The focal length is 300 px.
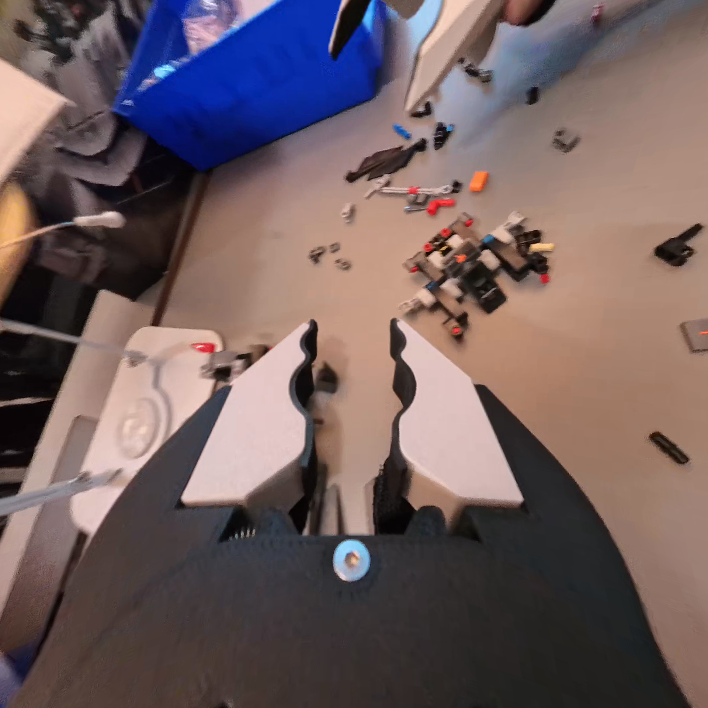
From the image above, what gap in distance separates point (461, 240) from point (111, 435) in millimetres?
411

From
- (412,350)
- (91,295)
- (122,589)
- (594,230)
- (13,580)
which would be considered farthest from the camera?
(91,295)

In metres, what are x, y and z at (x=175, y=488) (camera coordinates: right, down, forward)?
(-0.038, 0.029, 0.064)

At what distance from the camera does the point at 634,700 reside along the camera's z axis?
37mm

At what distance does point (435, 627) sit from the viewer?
0.04 m

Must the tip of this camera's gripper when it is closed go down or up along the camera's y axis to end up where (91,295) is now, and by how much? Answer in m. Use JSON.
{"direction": "up", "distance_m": 0.188}

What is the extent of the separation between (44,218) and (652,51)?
1.691 ft

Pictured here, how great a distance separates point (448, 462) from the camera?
0.07m

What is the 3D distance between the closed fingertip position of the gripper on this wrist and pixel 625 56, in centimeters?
28.3

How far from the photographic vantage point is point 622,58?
213 mm

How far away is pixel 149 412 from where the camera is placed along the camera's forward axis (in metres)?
0.31

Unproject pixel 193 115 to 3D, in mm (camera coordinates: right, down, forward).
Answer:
(-181, -268, 334)

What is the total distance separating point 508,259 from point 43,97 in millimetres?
315

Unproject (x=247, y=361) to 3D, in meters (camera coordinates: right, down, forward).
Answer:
(-0.089, 0.007, 0.248)

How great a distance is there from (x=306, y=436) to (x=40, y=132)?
0.885 feet

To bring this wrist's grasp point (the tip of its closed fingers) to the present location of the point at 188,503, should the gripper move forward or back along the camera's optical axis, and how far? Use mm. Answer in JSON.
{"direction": "back", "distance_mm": 90}

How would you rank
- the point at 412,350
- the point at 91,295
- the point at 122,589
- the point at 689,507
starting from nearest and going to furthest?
the point at 122,589, the point at 412,350, the point at 689,507, the point at 91,295

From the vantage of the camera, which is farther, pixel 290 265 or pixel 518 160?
pixel 290 265

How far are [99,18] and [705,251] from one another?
1.931ft

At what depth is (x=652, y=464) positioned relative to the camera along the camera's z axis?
0.15 metres

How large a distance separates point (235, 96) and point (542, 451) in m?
0.42

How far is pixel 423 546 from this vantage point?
2.00 inches

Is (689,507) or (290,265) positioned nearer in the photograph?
(689,507)

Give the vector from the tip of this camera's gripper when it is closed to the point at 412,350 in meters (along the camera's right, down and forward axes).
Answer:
(0.021, 0.014, -0.043)

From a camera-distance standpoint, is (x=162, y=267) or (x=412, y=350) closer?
(x=412, y=350)

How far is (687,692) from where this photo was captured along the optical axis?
0.417 feet

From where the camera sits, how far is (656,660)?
0.139ft
